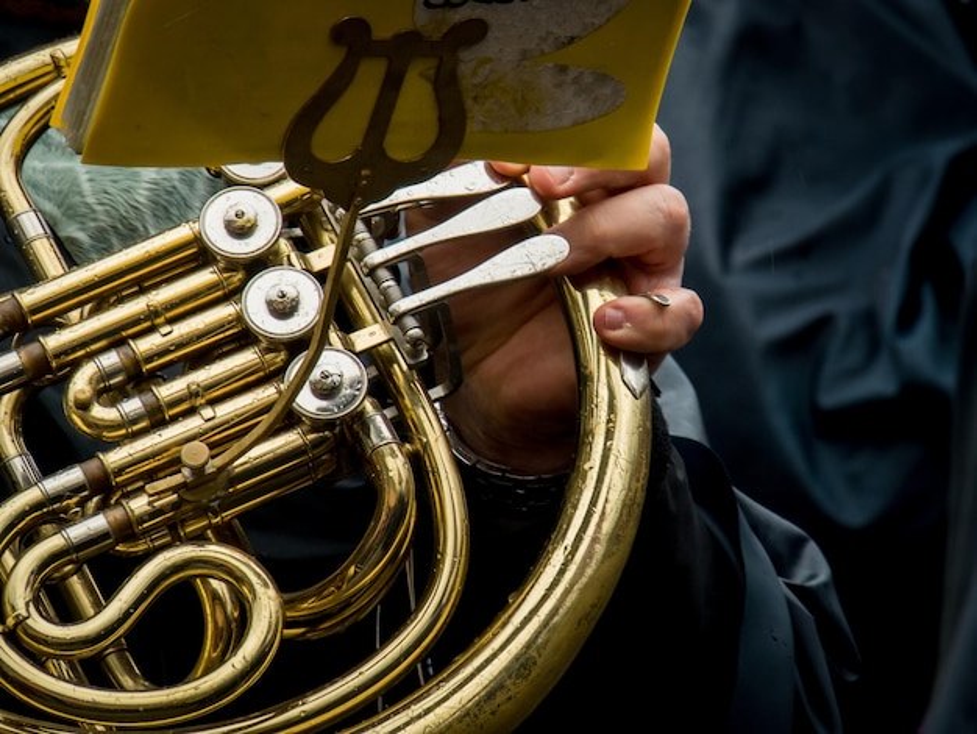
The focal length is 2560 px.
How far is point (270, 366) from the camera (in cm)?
101.4
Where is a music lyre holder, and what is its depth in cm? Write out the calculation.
Location: (362, 163)
Edge pixels: (217, 491), (419, 32)
Size in pixels = √((419 - 217)² + (491 - 32)²) = 501 px
True size ≈ 17.0 cm
Distance from the camera = focal length · true size / size in pixels = 2560 · 17.0 / 501 = 86.9 cm
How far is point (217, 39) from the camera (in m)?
0.834
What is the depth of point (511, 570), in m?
1.150
